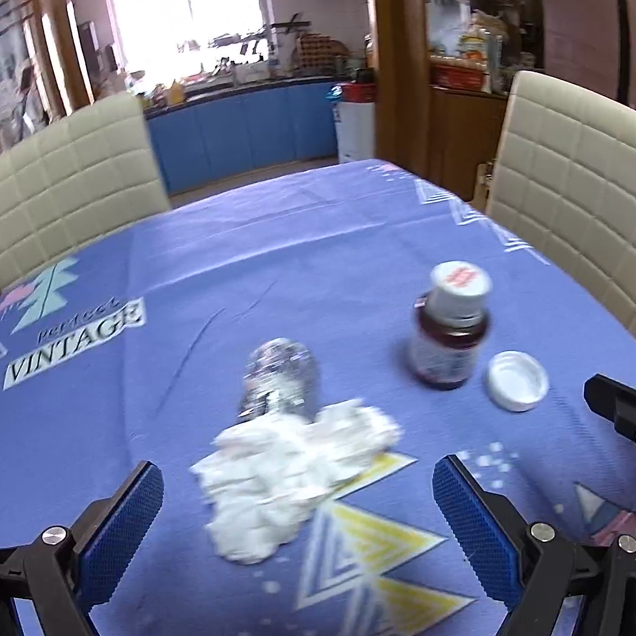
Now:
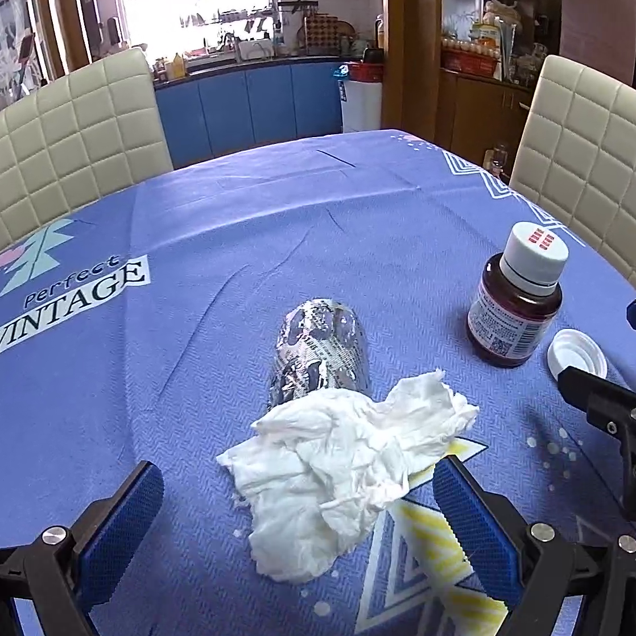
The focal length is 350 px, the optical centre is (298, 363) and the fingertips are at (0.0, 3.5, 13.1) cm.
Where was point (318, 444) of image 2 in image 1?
[261, 457]
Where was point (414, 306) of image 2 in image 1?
[365, 338]
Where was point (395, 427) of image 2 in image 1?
[323, 444]
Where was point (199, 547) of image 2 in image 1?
[178, 537]
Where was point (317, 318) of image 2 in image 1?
[272, 356]
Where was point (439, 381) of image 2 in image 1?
[358, 406]
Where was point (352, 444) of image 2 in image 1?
[283, 457]
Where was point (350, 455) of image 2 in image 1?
[282, 465]
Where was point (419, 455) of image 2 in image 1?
[345, 465]
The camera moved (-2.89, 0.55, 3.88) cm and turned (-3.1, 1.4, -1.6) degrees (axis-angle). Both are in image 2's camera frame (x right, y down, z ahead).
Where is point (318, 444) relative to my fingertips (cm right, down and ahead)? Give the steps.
Match in image 1: (261, 457)
Lens distortion: small
Corrected for the turn = (261, 457) rotated by (3.1, -1.4, 1.6) degrees = (251, 436)
Shift in x = 251 − 318 = -67 px
Pixels from centre = 251 − 298 = -47 px
Depth = (focal length × move right − pixels from centre × move ahead) ÷ shift = (350 × (-2.89) − (-47) × 3.88) ÷ (-67) = (-1011.5 − (-182.36)) ÷ (-67) = -829.14 ÷ (-67) = 12.4 cm
Right of the camera = (x − centre x) × depth ÷ focal length = (318 − 298) × 12.4 ÷ 350 = 0.7 cm
Down from the camera = (y − centre y) × depth ÷ focal length = (444 − 363) × 12.4 ÷ 350 = 2.9 cm
Offset = (right, down, depth) − fingertips = (0.7, 2.9, 12.4) − (0.0, 3.5, 13.1) = (0.7, -0.6, -0.7) cm
If I closed now, would that point be between the fingertips? yes
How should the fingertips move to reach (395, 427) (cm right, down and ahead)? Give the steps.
Match in image 1: (323, 444)
Lens distortion: small
Corrected for the turn = (323, 444) rotated by (3.1, -1.4, 1.6) degrees = (312, 425)
Shift in x = 312 − 395 = -83 px
Pixels from centre = 312 − 298 = 14 px
Depth = (focal length × move right − pixels from centre × move ahead) ÷ shift = (350 × (-2.89) − 14 × 3.88) ÷ (-83) = (-1011.5 − 54.32) ÷ (-83) = -1065.82 ÷ (-83) = 12.8 cm
Right of the camera ≈ 3.7 cm
Down from the camera ≈ 2.4 cm
Offset = (right, down, depth) − fingertips = (3.7, 2.4, 12.8) − (0.0, 3.5, 13.1) = (3.7, -1.1, -0.3) cm
If I closed now, would that point be between the fingertips? maybe
